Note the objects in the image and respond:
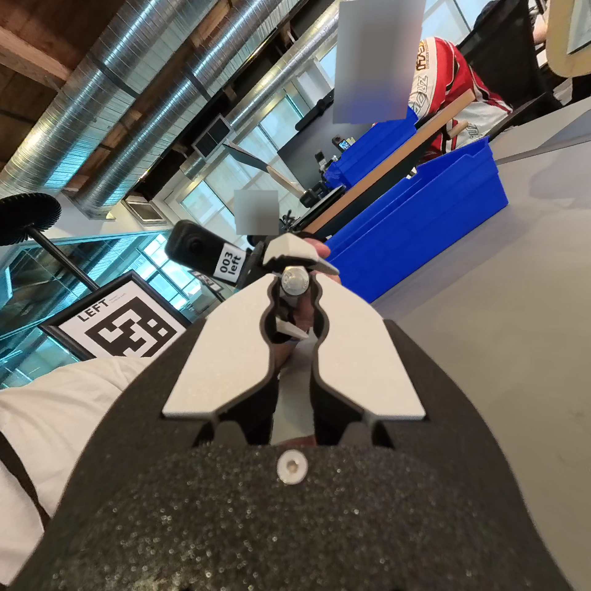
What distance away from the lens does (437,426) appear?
60 mm

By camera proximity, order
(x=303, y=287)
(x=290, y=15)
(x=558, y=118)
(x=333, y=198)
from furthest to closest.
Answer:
(x=290, y=15) > (x=333, y=198) > (x=558, y=118) > (x=303, y=287)

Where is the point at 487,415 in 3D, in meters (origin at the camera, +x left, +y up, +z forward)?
(-0.132, -0.082, 0.170)

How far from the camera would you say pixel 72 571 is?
3.7cm

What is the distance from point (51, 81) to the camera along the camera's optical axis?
2.137 m

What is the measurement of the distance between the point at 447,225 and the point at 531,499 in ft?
1.117

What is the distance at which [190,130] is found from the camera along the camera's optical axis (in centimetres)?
402.4

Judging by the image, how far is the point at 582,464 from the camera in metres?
0.125

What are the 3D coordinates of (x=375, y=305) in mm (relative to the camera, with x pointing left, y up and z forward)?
(-129, -17, 402)

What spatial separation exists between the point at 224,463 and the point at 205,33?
4.443 metres

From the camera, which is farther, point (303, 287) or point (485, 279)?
point (485, 279)

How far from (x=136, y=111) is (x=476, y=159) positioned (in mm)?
4232

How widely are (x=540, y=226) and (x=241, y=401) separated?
38.3 cm

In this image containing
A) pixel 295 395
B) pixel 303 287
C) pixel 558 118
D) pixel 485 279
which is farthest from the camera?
pixel 558 118

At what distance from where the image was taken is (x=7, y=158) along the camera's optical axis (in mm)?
2670

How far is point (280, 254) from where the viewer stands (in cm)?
19.2

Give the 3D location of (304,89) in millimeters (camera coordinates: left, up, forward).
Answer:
(-156, 3425, 4121)

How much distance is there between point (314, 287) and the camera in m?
0.118

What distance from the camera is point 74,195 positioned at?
10.359ft

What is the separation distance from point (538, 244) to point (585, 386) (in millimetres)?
181

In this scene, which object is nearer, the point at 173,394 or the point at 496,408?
the point at 173,394

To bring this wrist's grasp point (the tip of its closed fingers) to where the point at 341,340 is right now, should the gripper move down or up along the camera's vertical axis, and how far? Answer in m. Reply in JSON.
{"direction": "down", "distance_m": 0.025}

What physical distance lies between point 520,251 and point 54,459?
607 mm

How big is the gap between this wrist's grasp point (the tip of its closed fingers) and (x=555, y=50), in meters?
0.369

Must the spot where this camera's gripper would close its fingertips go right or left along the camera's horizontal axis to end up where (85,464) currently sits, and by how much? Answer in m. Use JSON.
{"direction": "left", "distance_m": 0.044}

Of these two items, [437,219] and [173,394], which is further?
[437,219]

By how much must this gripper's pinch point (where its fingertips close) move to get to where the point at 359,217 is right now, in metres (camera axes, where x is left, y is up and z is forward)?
(-0.145, 0.166, 0.416)
